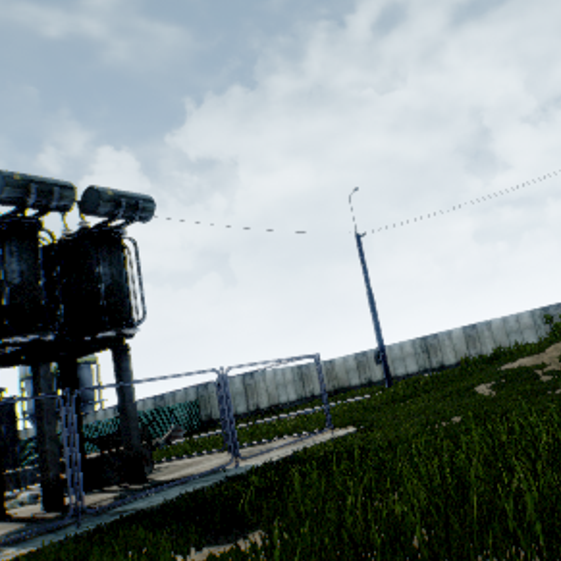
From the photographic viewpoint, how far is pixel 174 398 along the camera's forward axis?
53619 mm

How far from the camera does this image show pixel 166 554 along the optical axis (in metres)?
6.95

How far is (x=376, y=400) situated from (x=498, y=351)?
4.52 metres

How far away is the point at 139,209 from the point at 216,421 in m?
35.4

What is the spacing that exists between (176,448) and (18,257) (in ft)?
39.9

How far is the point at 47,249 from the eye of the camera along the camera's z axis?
17.3 metres

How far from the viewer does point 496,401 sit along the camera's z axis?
13.9m

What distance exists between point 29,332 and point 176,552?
354 inches

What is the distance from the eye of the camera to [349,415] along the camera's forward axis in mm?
19285

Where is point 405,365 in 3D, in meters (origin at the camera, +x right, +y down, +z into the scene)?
(11.34, 7.36, 54.12)

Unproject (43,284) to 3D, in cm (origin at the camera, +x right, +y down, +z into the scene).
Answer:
(-545, -1, 1609)

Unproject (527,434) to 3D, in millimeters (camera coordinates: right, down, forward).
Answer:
(3043, 1881, 7329)

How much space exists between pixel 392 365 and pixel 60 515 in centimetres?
4379

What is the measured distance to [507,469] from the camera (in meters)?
5.78

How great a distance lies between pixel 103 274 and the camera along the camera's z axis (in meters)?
17.4

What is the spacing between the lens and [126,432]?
55.3 ft

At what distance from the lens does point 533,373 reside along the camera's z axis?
17170mm

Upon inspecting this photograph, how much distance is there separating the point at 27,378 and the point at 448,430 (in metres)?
72.3
